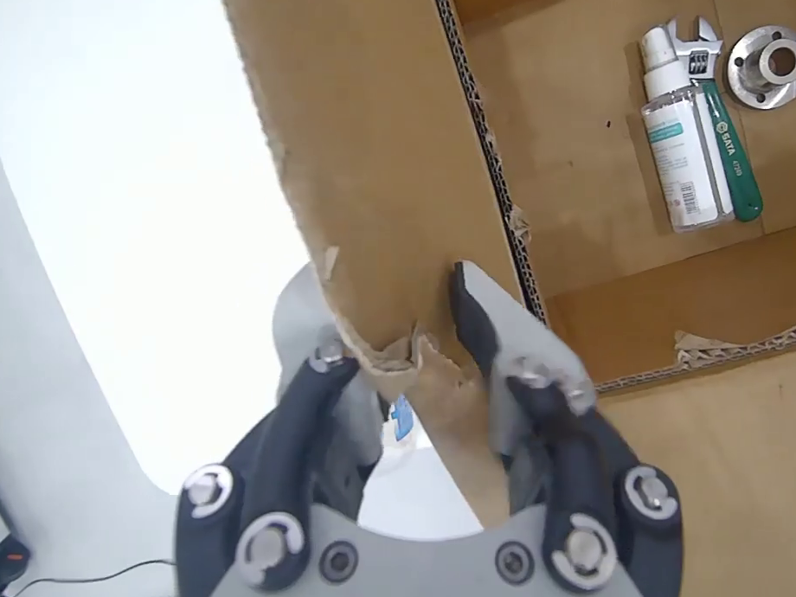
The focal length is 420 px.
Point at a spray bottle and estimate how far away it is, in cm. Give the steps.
Position in the image: (675, 115)
Opposite edges: (653, 28), (705, 227)
Apparent size = √((705 - 653)² + (227 - 28)²) = 206 px
True size ≈ 14.3 cm
Depth = focal length · true size / apparent size = 420 · 14.3 / 206 = 29.2 cm
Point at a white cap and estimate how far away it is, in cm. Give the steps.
Position in the image: (667, 74)
Opposite edges: (647, 32), (670, 91)
Apparent size = √((670 - 647)² + (91 - 32)²) = 63 px
True size ≈ 4.4 cm
Depth = focal length · true size / apparent size = 420 · 4.4 / 63 = 29.3 cm
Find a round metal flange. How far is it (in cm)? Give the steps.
Position in the image: (767, 65)
Opposite edges: (759, 26), (775, 107)
Apparent size = √((775 - 759)² + (107 - 26)²) = 83 px
True size ≈ 5.6 cm
Depth = focal length · true size / apparent size = 420 · 5.6 / 83 = 28.3 cm
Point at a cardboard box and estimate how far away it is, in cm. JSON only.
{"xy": [436, 42], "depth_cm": 17.4}
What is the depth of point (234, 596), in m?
0.052
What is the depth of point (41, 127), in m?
0.389
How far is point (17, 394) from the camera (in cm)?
123.6
